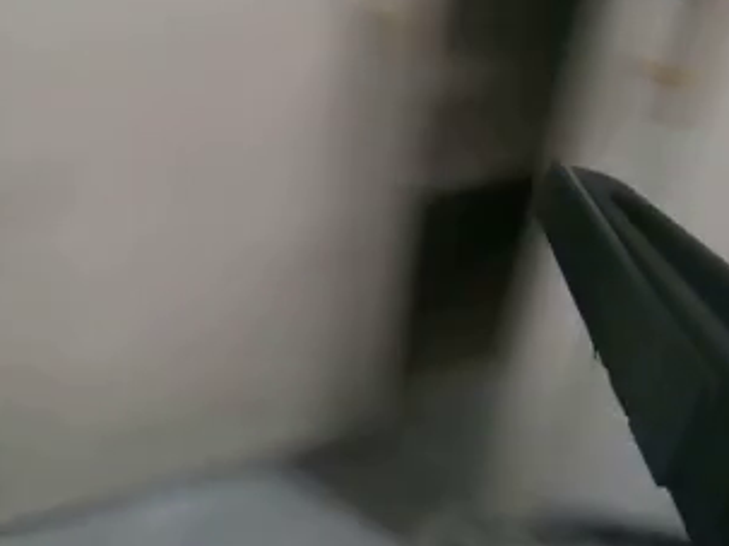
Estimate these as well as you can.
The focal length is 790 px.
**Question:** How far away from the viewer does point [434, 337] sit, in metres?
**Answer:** 0.810 metres

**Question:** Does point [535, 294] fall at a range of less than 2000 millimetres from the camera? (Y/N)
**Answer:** Y

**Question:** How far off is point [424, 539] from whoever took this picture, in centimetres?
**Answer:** 90.1 centimetres

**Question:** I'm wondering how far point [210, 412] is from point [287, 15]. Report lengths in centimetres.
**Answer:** 38.5 centimetres

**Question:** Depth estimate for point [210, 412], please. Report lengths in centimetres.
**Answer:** 73.1 centimetres

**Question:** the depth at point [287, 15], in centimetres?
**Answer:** 50.8 centimetres

